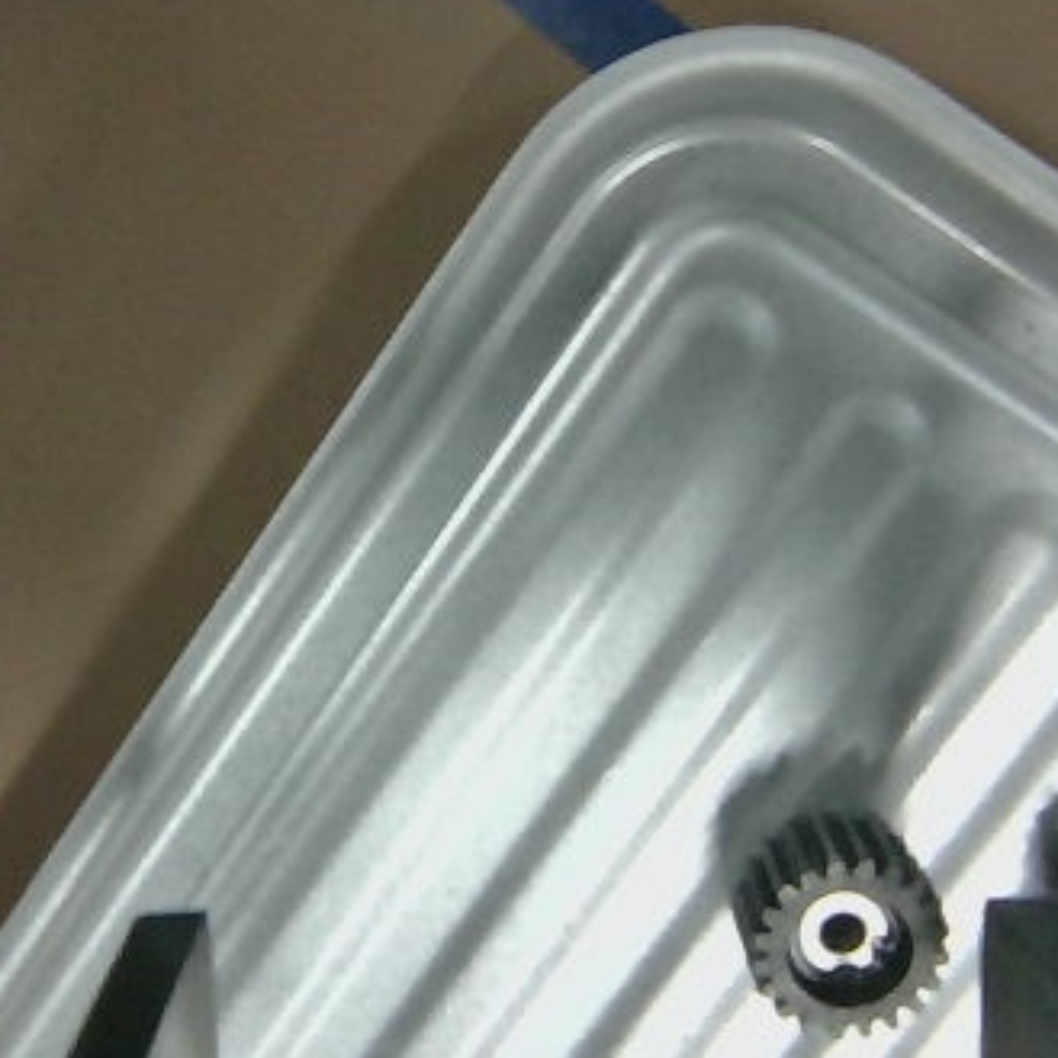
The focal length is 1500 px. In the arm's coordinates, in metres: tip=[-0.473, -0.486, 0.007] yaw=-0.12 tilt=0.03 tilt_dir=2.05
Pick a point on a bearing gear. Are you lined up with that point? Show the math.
Bearing gear: at (840, 927)
Where the gripper would land: (584, 923)
Gap right in the picture ≈ 0.027 m
Gap up in the picture ≈ 0.002 m
Picture right, in the arm's axes = (cos(yaw), sin(yaw)) = (cos(-0.12), sin(-0.12)) = (0.993, -0.120)
Picture up, in the arm's axes = (-sin(yaw), cos(yaw)) = (0.120, 0.993)
Move = gap right × picture right + gap up × picture up = 0.027 × (0.993, -0.120) + 0.002 × (0.120, 0.993) = (0.027, -0.001) m
Goal = tip + move = (-0.473, -0.486) + (0.027, -0.001) = (-0.446, -0.487) m
Length of the move = √(0.027² + (-0.001)²) = 0.027 m
Lined up (within 0.02 m)? 0.027 ≥ 0.02, so no
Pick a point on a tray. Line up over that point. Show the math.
Tray: at (506, 406)
Where the gripper would land: (584, 923)
Gap right in the picture ≈ -0.008 m
Gap up in the picture ≈ 0.058 m
Picture right, in the arm's axes = (cos(yaw), sin(yaw)) = (cos(-0.12), sin(-0.12)) = (0.993, -0.120)
Picture up, in the arm's axes = (-sin(yaw), cos(yaw)) = (0.120, 0.993)
Move = gap right × picture right + gap up × picture up = -0.008 × (0.993, -0.120) + 0.058 × (0.120, 0.993) = (-0.001, 0.059) m
Goal = tip + move = (-0.473, -0.486) + (-0.001, 0.059) = (-0.474, -0.427) m
Length of the move = √((-0.001)² + 0.059²) = 0.059 m
Lined up before the move (within 0.02 m)? 0.059 ≥ 0.02, so no
